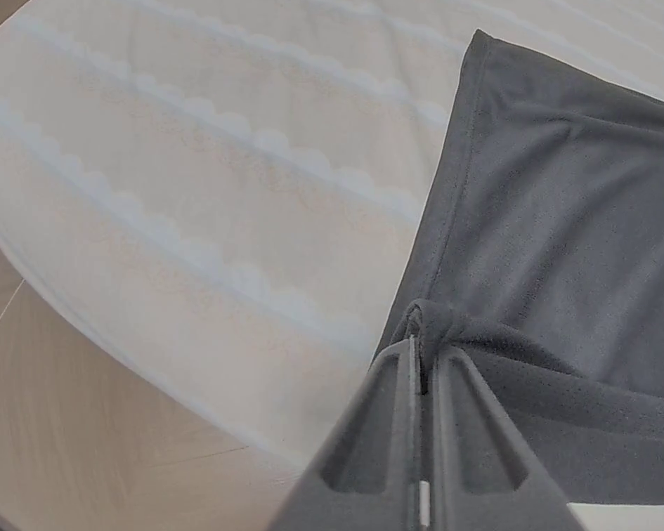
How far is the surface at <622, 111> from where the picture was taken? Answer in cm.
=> I'd estimate 21.4 cm.
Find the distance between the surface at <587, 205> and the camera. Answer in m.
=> 0.193 m, roughly.
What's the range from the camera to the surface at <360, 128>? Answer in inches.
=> Looks like 8.7 in.
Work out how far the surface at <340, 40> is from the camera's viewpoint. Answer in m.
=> Roughly 0.248 m.
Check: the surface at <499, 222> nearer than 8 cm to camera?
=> No.
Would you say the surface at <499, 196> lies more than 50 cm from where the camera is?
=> No.
